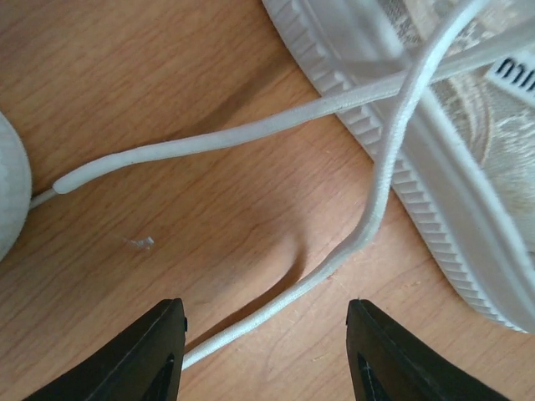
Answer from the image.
If you crop this photo from the top edge downward, is the shoe at column 463, row 184 the last of the two to be cut away, compared with the small printed tongue label at column 512, row 73?
yes

If the small printed tongue label at column 512, row 73 were dragged vertically to the bottom of the photo, would the bottom-right quarter contain it?
yes

